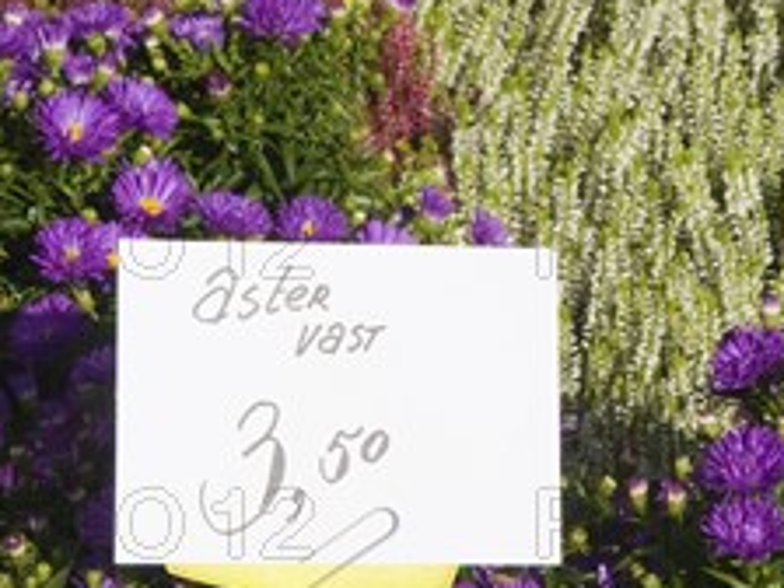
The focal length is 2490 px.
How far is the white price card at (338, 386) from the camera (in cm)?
174.5
